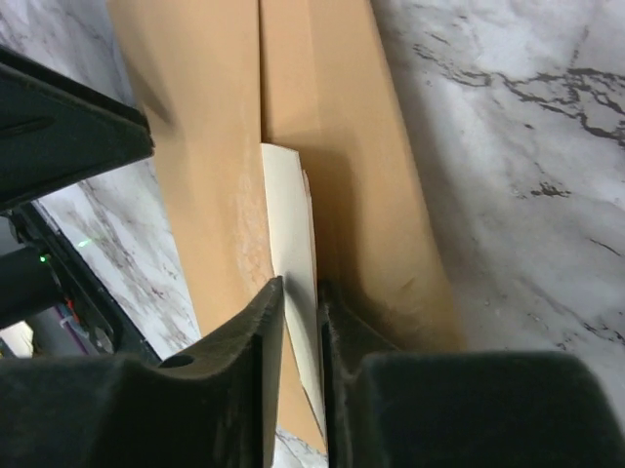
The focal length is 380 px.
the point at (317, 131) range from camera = 4.8 in
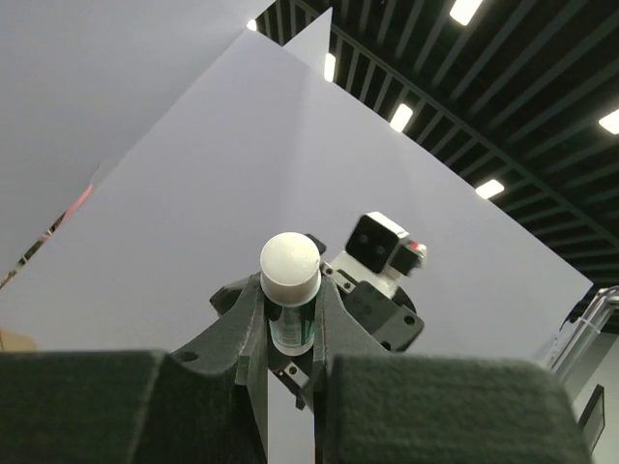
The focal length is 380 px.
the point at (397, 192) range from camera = 32.8 in
